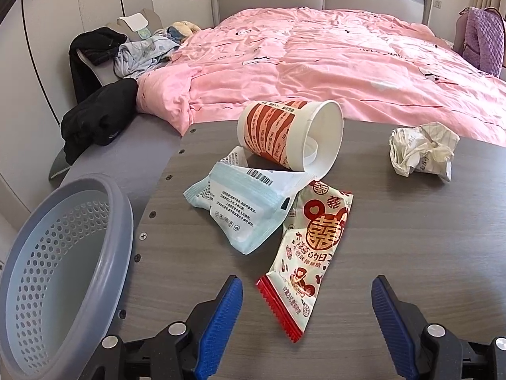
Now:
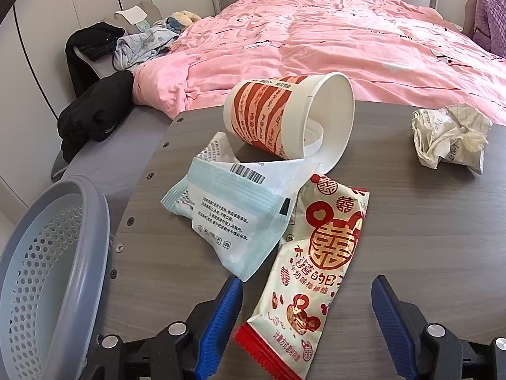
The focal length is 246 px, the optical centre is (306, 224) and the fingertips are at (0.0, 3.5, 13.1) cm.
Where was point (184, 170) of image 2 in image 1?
[204, 172]
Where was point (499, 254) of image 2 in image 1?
[463, 245]
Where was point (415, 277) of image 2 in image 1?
[391, 260]
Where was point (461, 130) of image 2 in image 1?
[432, 145]
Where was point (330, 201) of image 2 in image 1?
[323, 200]
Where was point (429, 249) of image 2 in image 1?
[402, 238]
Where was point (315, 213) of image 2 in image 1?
[311, 208]
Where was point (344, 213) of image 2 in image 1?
[333, 209]
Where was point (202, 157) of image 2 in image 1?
[224, 162]
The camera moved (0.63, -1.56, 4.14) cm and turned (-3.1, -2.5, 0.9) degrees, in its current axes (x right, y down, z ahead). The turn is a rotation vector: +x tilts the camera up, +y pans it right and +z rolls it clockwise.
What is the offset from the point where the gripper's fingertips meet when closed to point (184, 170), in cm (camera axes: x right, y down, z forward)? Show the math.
In image 1: (204, 172)
Lens distortion: too large to triangulate
Depth ≈ 18.7 cm
Right of the camera ≈ -10.4 cm
Down from the camera ≈ -4.6 cm
From the fingertips = (right, down, depth) - fingertips = (-10.4, -4.6, 18.7) - (0.0, 3.5, 13.1) = (-10.4, -8.1, 5.6) cm
Is that point where the fingertips would close? no
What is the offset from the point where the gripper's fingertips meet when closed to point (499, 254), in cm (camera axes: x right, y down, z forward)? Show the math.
In image 1: (463, 245)
Lens distortion: too large to triangulate
Depth ≈ 13.7 cm
Right of the camera ≈ 13.9 cm
Down from the camera ≈ 2.2 cm
From the fingertips = (right, down, depth) - fingertips = (13.9, 2.2, 13.7) - (0.0, 3.5, 13.1) = (13.9, -1.3, 0.6) cm
Is that point where the fingertips would close? no
